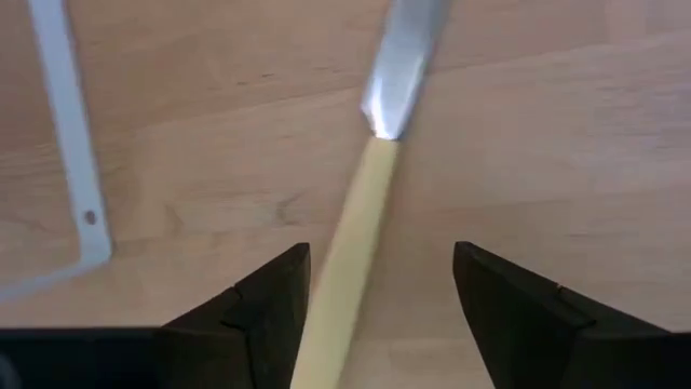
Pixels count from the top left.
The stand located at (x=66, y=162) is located 15.3 centimeters from the end effector's fingertips.
